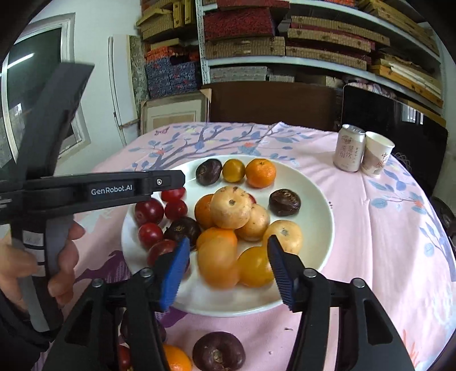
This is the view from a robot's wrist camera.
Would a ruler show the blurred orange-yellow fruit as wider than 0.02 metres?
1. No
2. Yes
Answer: 2. Yes
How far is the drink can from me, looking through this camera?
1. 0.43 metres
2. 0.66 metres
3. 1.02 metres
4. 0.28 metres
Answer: 4. 0.28 metres
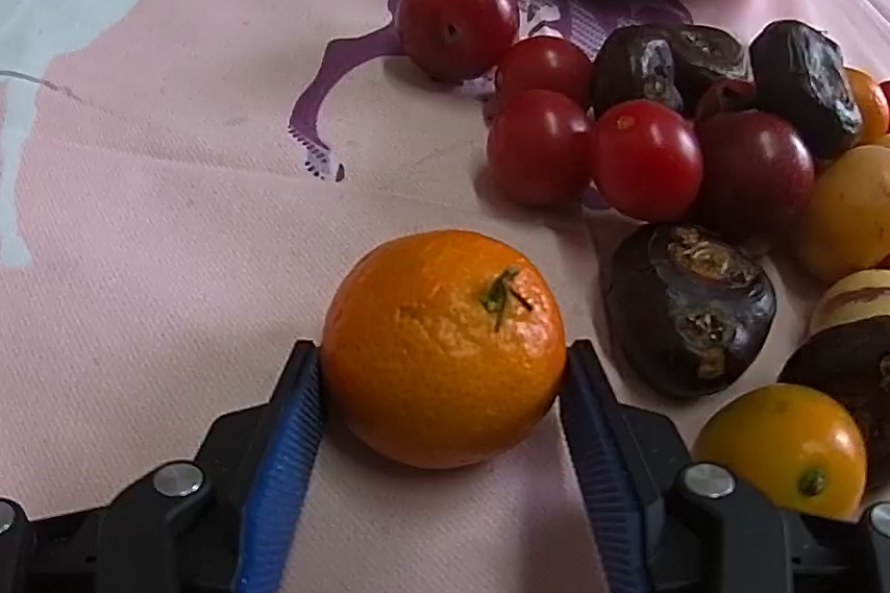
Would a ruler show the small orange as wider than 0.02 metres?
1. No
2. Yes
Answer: 2. Yes
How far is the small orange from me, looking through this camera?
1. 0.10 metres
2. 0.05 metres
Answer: 1. 0.10 metres
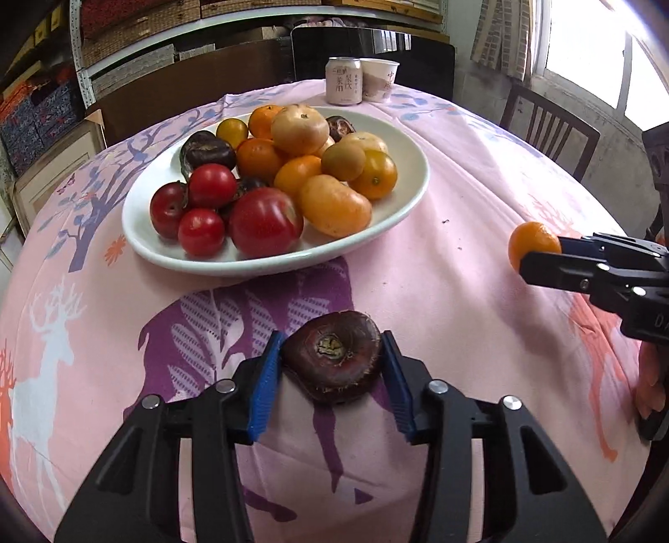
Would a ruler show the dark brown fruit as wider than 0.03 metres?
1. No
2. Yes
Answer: 2. Yes
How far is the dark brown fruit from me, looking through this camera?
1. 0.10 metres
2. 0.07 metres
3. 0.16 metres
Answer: 1. 0.10 metres
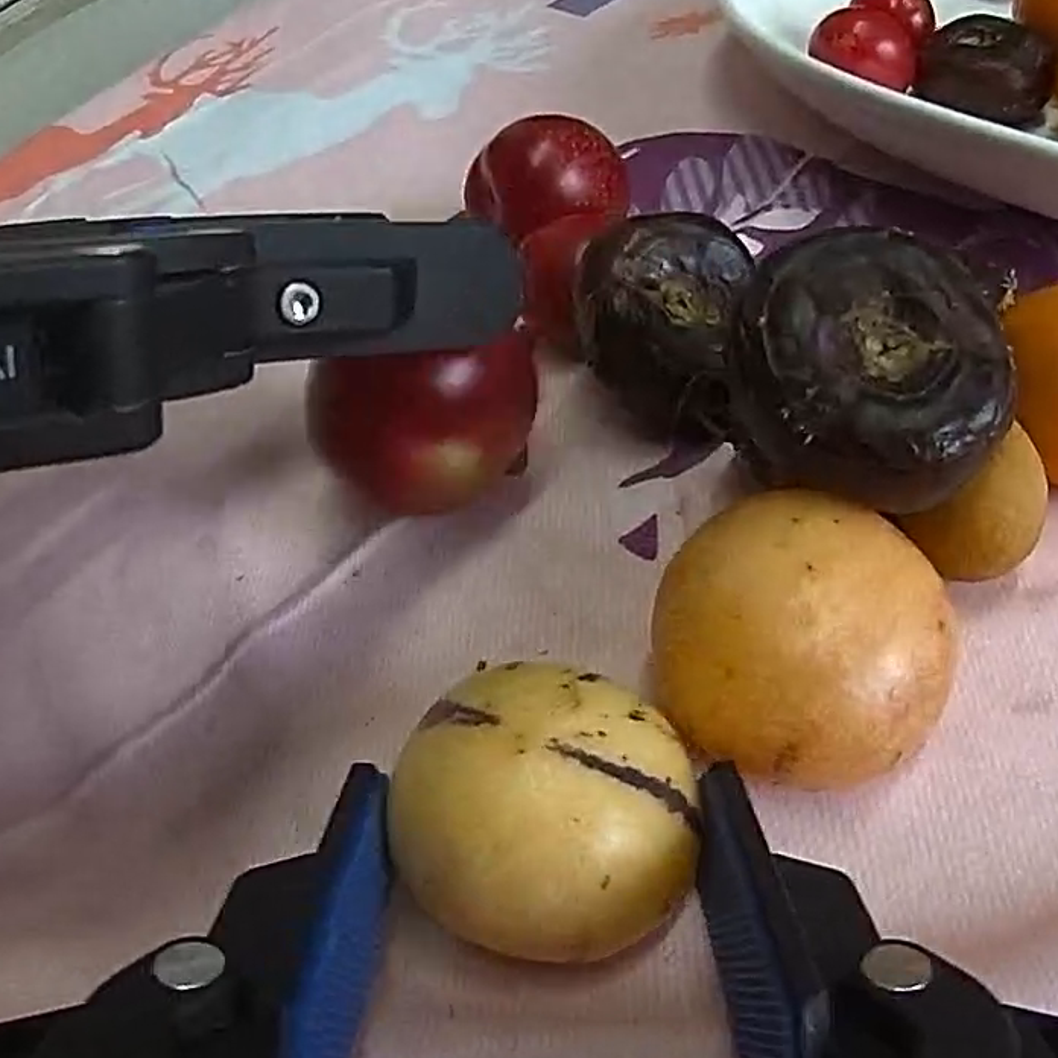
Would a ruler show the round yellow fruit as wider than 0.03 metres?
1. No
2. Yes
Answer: 2. Yes
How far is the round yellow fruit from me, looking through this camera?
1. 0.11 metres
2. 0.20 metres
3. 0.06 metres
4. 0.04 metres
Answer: 1. 0.11 metres
